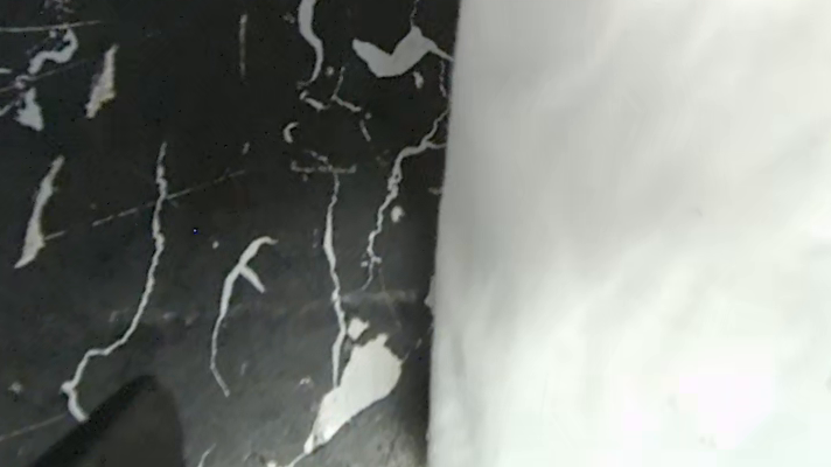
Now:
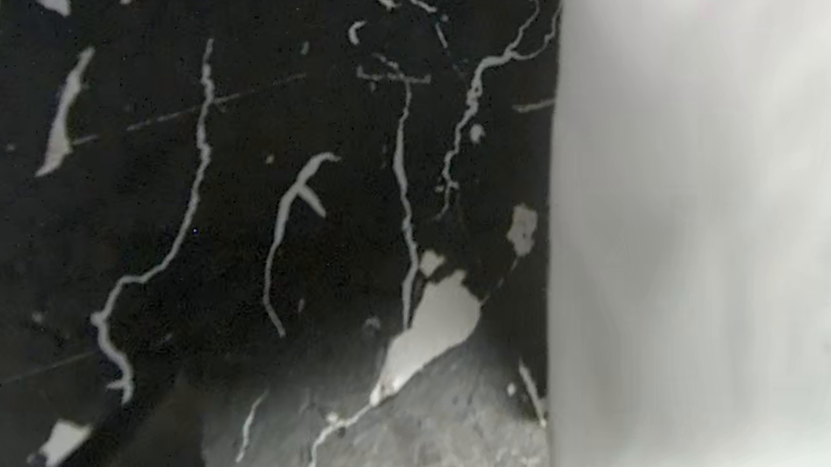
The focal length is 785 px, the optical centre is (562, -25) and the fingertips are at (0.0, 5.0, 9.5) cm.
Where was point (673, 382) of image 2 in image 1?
[533, 434]
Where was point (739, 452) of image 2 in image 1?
out of view
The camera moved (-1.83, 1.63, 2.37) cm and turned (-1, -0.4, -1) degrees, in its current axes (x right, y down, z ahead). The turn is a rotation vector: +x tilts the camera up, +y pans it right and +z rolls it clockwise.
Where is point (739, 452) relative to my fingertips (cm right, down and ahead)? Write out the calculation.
Match in image 1: out of view, so can't triangulate
Depth by eye ~ 12.5 cm
Right of the camera ~ 2.8 cm
Down from the camera ~ 7.1 cm
From the fingertips = (right, down, depth) - fingertips = (2.8, 7.1, 12.5) - (0.0, 5.0, 9.5) = (2.8, 2.1, 3.0) cm
Between the fingers? no
